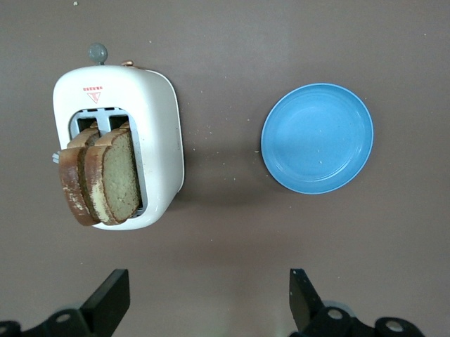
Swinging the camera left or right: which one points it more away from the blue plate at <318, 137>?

Left

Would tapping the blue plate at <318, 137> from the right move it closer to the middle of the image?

Yes

